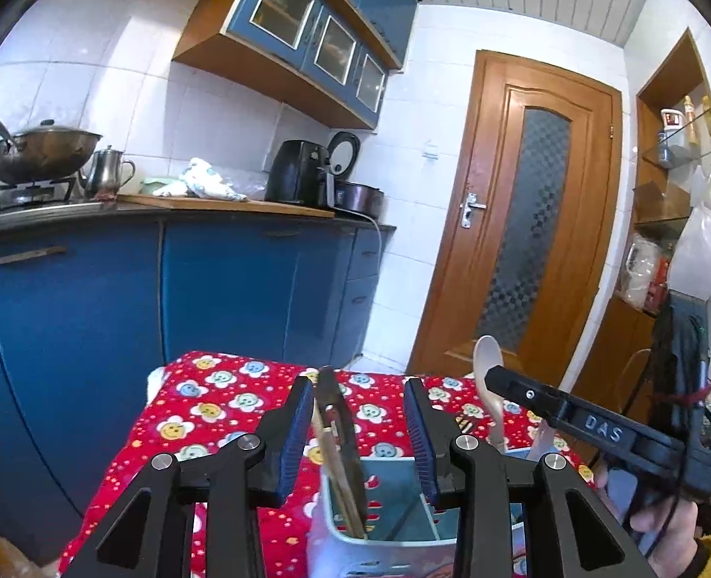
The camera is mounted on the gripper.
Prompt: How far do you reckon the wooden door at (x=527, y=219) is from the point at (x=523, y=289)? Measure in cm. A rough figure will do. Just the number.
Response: 35

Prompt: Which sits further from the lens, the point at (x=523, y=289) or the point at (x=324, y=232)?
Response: point at (x=523, y=289)

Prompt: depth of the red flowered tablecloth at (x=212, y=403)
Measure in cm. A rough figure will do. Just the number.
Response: 31

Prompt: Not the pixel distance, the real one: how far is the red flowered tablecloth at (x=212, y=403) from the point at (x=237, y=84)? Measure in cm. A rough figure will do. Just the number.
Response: 125

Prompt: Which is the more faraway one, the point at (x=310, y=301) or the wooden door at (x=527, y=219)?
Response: wooden door at (x=527, y=219)

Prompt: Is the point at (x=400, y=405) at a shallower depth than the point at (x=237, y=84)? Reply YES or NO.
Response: YES

